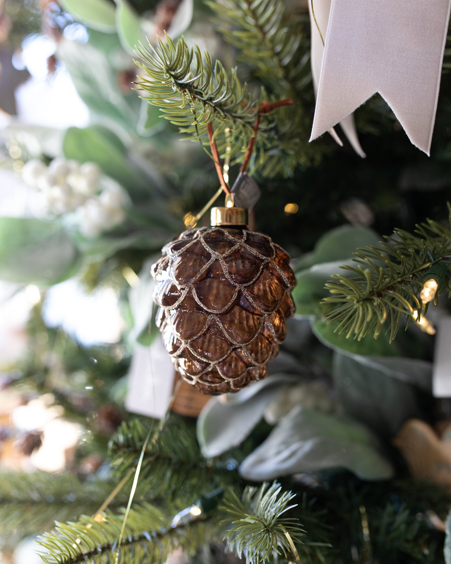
<question>What does the gold ornament cap at (229,216) measure lengthwise in cm? No need to be exact. Tell me briefly.</question>
<answer>Around 2 centimeters, longest side.</answer>
<question>Is the chocolate glitter pinecone ornament at (223,302) more than 10 centimeters in width?</question>
<answer>nope</answer>
<question>Could you work out the distance between the chocolate glitter pinecone ornament at (223,302) and the gold ornament cap at (229,216) in cm? No need to be exact. Tell me briefly.</question>
<answer>I get 5 centimeters.</answer>
<question>Please report the distance between the lens and the gold ornament cap at (229,216). Report lengths in cm. No need to be exact. Tell me briefly.</question>
<answer>I'd say 31 centimeters.</answer>
